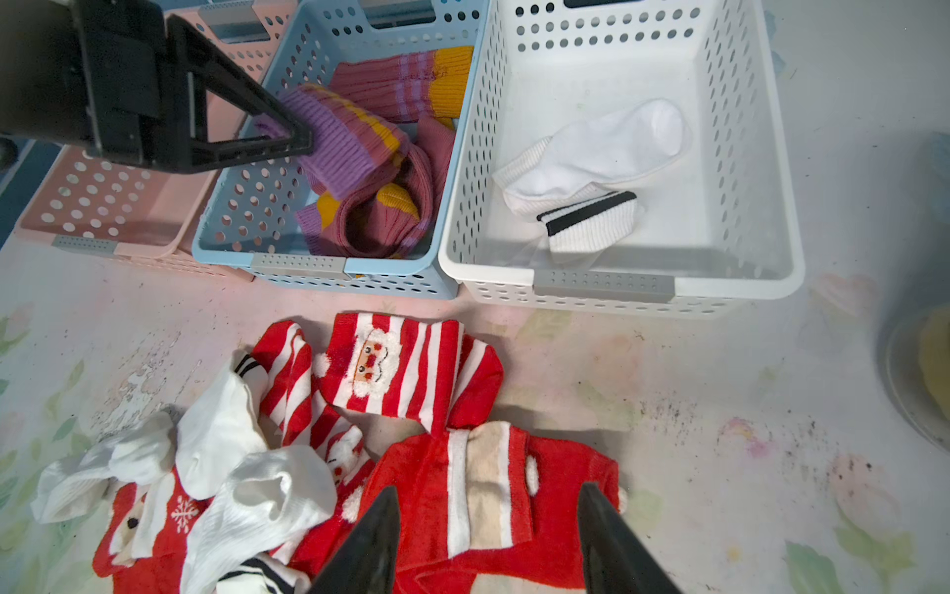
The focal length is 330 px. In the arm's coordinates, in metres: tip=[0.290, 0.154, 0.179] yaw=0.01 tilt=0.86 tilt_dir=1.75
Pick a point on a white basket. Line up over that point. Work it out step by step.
White basket: pixel (617, 51)
Where the gripper would land: (523, 472)
Error right in the image: about 0.116 m
Error up in the image: about 0.378 m
Image right, in the arm's axes = (cos(yaw), sin(yaw)) = (cos(0.01), sin(0.01)) = (1.000, 0.010)
Image up, in the arm's axes = (-sin(yaw), cos(yaw)) = (-0.010, 1.000)
Move = error right * image right + error up * image up = 0.116 * (1.000, 0.010) + 0.378 * (-0.010, 1.000) = (0.112, 0.379) m
New position = tip + move = (0.290, 0.154) + (0.112, 0.379) = (0.402, 0.533) m
Distance to move = sqrt(0.112^2 + 0.379^2) = 0.395 m
Lined up to begin with (within 0.02 m)? 0.395 >= 0.02, so no
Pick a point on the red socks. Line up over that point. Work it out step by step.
Red socks: pixel (400, 370)
Where the gripper would land: (523, 472)
Error right in the image: about -0.099 m
Error up in the image: about 0.071 m
Image right, in the arm's axes = (cos(yaw), sin(yaw)) = (cos(0.01), sin(0.01)) = (1.000, 0.010)
Image up, in the arm's axes = (-sin(yaw), cos(yaw)) = (-0.010, 1.000)
Move = error right * image right + error up * image up = -0.099 * (1.000, 0.010) + 0.071 * (-0.010, 1.000) = (-0.100, 0.070) m
New position = tip + move = (0.290, 0.154) + (-0.100, 0.070) = (0.190, 0.224) m
Distance to move = sqrt((-0.100)^2 + 0.070^2) = 0.122 m
Lined up to begin with (within 0.02 m)? 0.122 >= 0.02, so no
